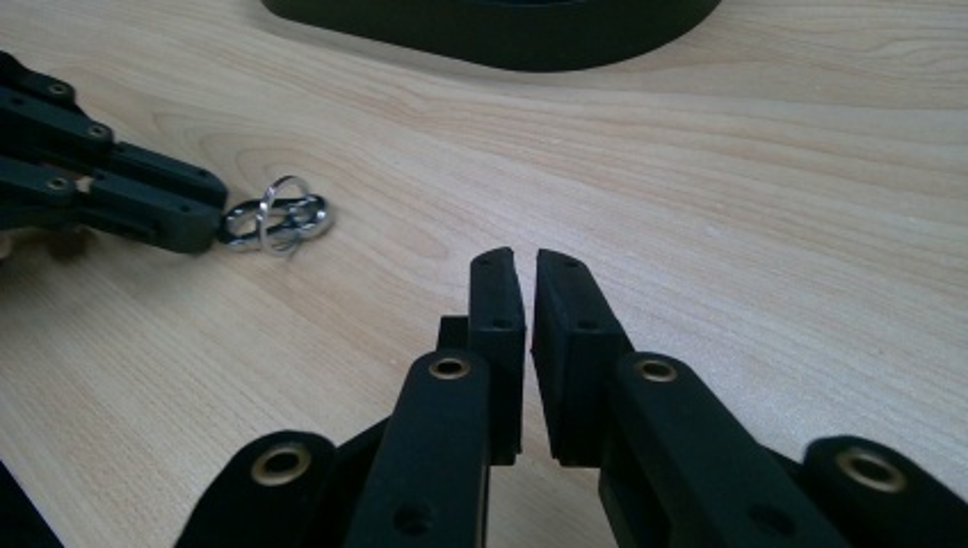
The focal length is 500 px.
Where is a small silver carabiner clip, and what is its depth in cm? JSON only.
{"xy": [304, 215], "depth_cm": 18.9}
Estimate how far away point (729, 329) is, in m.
0.138
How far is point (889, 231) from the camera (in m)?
0.145
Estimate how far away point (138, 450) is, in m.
0.155
